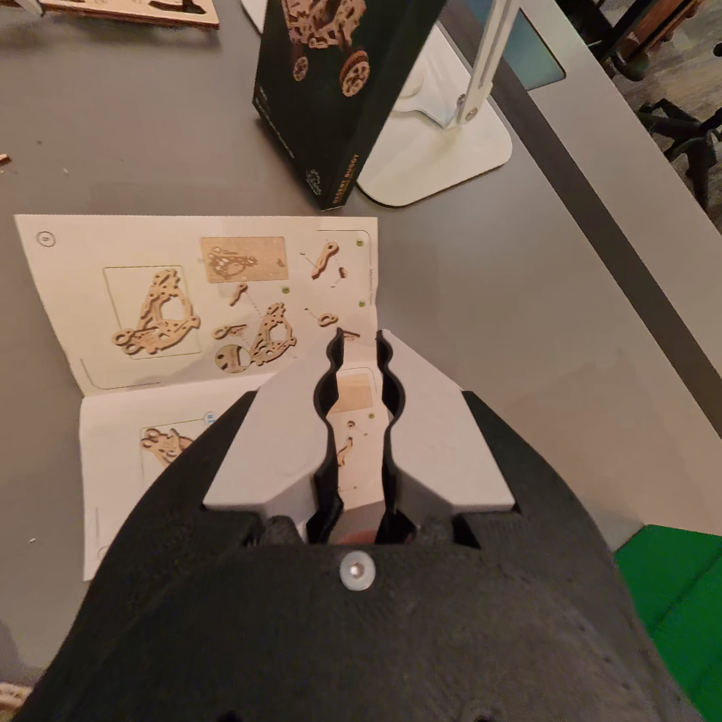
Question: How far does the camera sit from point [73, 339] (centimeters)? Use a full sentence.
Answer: The range from the camera to point [73, 339] is 14.4 cm.

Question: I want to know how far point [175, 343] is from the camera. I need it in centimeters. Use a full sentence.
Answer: Point [175, 343] sits 15.8 cm from the camera.

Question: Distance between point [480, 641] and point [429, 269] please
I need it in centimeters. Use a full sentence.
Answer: The segment joining point [480, 641] and point [429, 269] has a length of 22.3 cm.

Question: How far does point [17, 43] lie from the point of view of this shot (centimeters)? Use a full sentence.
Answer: The camera depth at point [17, 43] is 19.0 cm.

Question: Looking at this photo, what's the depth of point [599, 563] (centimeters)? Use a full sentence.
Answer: Point [599, 563] sits 5.4 cm from the camera.

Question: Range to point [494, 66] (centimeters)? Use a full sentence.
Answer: From where the picture was taken, point [494, 66] is about 20.9 cm away.

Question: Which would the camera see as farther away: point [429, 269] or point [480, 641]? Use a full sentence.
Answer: Of point [429, 269] and point [480, 641], the one with the larger depth is point [429, 269].

